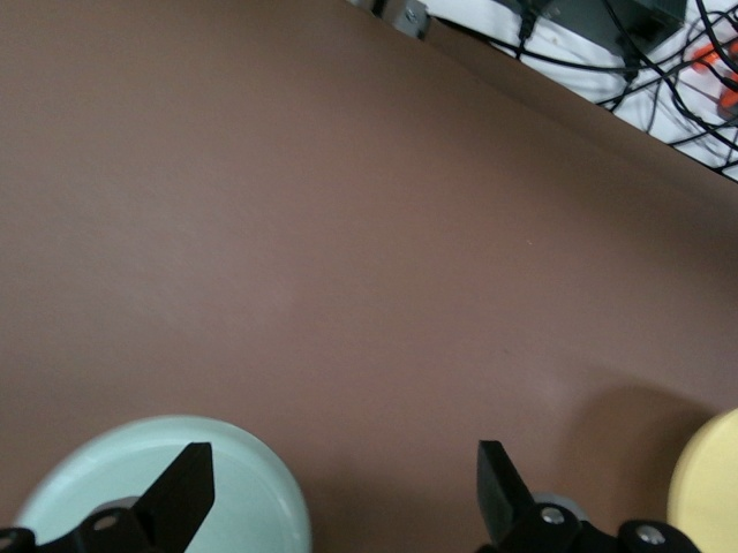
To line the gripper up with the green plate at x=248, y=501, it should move 2.8 inches left and 3.6 inches down.
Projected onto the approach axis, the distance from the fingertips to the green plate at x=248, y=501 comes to 4.5 inches.
